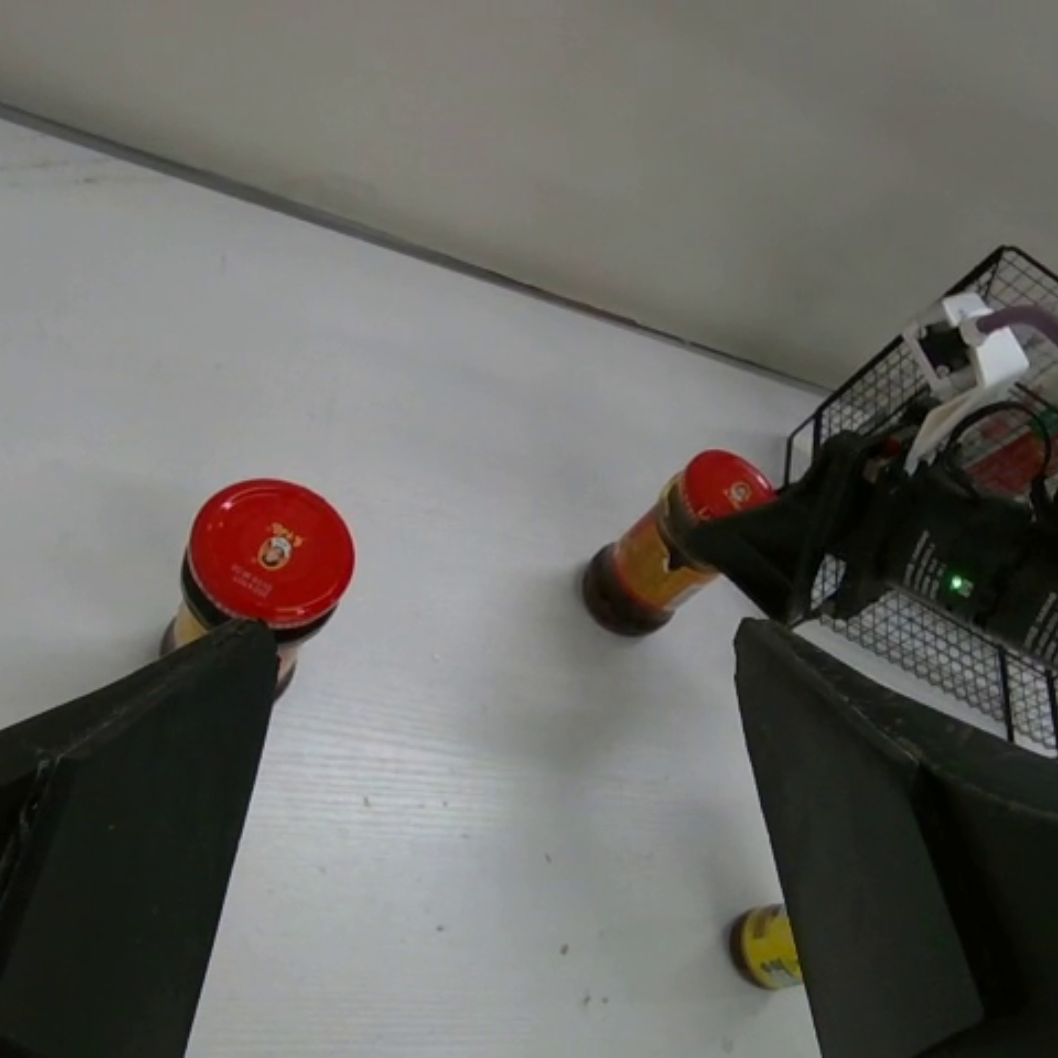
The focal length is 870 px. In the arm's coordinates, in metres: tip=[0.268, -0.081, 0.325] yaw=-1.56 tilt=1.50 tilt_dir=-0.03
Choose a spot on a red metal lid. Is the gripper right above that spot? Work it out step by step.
Red metal lid: pixel (724, 486)
Going straight down, the gripper lands at: (223, 937)
Offset right in the image ≈ 0.207 m
Offset up in the image ≈ 0.225 m
Image right, in the arm's axes = (cos(yaw), sin(yaw)) = (cos(-1.56), sin(-1.56)) = (0.011, -1.000)
Image up, in the arm's axes = (-sin(yaw), cos(yaw)) = (1.000, 0.011)
Move = offset right * image right + offset up * image up = 0.207 * (0.011, -1.000) + 0.225 * (1.000, 0.011) = (0.227, -0.205) m
New position = tip + move = (0.268, -0.081) + (0.227, -0.205) = (0.495, -0.286) m
Length of the move = sqrt(0.227^2 + (-0.205)^2) = 0.306 m
Lined up (within 0.02 m)? 0.306 >= 0.02, so no
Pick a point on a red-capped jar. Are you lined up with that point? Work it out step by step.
Red-capped jar: pixel (270, 556)
Going straight down, the gripper lands at: (223, 937)
Offset right in the image ≈ -0.025 m (measured parallel to the ground, though from here the point appears right of the landing spot)
Offset up in the image ≈ 0.117 m
Image right, in the arm's axes = (cos(yaw), sin(yaw)) = (cos(-1.56), sin(-1.56)) = (0.011, -1.000)
Image up, in the arm's axes = (-sin(yaw), cos(yaw)) = (1.000, 0.011)
Move = offset right * image right + offset up * image up = -0.025 * (0.011, -1.000) + 0.117 * (1.000, 0.011) = (0.117, 0.026) m
New position = tip + move = (0.268, -0.081) + (0.117, 0.026) = (0.385, -0.055) m
Length of the move = sqrt(0.117^2 + 0.026^2) = 0.120 m
Lined up (within 0.02 m)? 0.120 >= 0.02, so no
